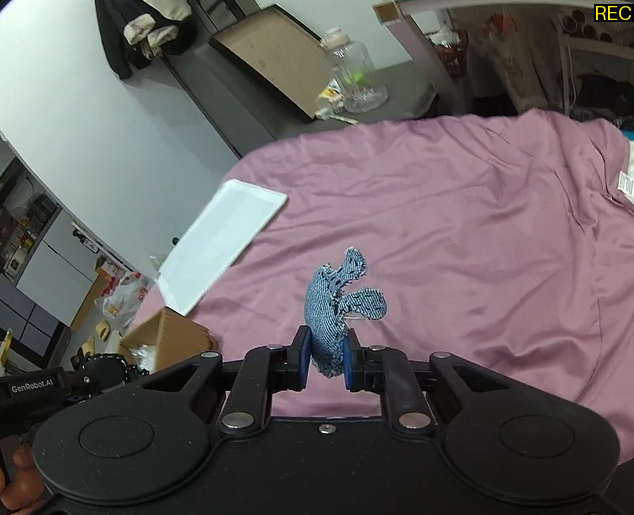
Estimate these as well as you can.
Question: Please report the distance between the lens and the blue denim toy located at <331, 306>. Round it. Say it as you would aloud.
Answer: thirteen centimetres

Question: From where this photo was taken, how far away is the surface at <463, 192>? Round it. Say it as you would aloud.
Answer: thirty-four centimetres

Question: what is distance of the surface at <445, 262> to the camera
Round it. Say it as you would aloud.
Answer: thirty centimetres

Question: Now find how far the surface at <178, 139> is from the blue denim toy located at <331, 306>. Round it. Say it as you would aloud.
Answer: one hundred seventy-two centimetres

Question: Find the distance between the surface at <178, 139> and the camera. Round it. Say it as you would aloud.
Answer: one hundred forty-nine centimetres

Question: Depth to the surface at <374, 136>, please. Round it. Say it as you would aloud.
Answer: fifty centimetres

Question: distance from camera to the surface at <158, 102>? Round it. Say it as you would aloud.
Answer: one hundred thirty-four centimetres

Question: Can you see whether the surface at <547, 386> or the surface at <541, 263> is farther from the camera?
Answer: the surface at <541, 263>

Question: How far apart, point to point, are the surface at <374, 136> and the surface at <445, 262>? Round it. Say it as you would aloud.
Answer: thirty centimetres

